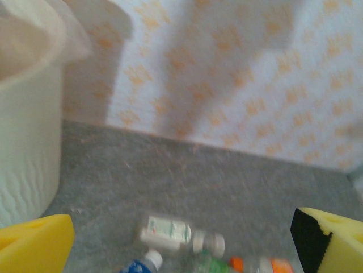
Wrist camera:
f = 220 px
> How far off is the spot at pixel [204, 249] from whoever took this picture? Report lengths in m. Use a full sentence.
The range from the camera to the spot at pixel [204, 249] is 0.395 m.
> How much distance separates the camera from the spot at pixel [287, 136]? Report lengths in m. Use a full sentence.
The photo places the spot at pixel [287, 136] at a depth of 0.622 m.
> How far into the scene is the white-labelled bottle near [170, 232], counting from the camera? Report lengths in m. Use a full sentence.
From the viewpoint of this photo, the white-labelled bottle near [170, 232] is 0.379 m away.
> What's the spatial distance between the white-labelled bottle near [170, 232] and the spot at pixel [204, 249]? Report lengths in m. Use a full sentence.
The estimated distance from the spot at pixel [204, 249] to the white-labelled bottle near [170, 232] is 0.072 m.
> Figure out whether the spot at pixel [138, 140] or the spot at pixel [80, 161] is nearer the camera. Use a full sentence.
From the camera's viewpoint, the closer of the spot at pixel [80, 161] and the spot at pixel [138, 140] is the spot at pixel [80, 161].
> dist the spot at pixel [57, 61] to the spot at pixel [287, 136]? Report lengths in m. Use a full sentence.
The distance from the spot at pixel [57, 61] to the spot at pixel [287, 136] is 0.592 m.
